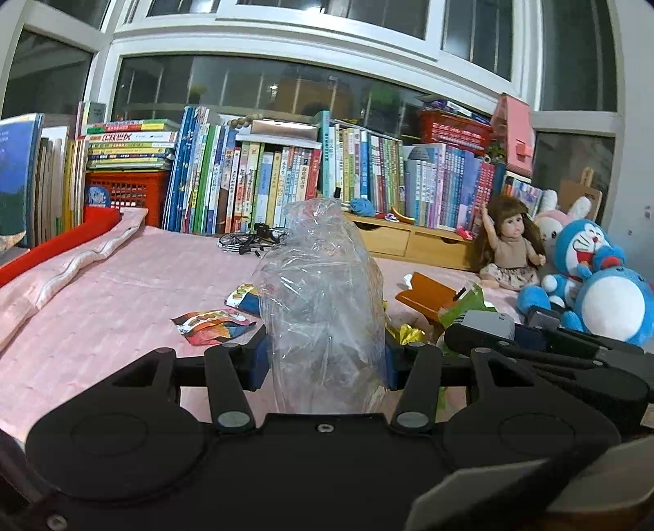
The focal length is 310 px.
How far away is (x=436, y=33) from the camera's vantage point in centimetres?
71.4

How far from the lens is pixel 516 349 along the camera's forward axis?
0.472ft

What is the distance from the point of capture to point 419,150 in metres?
0.734

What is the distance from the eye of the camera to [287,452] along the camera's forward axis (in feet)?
0.165

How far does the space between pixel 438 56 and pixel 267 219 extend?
2.353ft

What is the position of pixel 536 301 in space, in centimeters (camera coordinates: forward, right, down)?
(49.8, 41.8, 8.6)

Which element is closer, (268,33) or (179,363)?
(179,363)

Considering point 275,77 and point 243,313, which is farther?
point 275,77

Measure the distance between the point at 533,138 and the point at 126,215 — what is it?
1254 millimetres

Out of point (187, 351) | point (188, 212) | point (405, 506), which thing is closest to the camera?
point (405, 506)

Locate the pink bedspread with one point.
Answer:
(122,286)

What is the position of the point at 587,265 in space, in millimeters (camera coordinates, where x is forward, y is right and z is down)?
(488, 579, 18)

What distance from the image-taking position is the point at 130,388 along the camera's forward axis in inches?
2.46

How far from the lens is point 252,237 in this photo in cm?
64.1

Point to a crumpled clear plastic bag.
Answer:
(322, 294)

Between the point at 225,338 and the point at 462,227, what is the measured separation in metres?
0.719

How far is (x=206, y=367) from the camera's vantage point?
3.29 inches

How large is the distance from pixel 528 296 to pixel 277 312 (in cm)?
57.9

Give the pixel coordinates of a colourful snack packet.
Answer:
[213,324]

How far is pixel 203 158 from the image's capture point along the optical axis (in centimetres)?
64.6
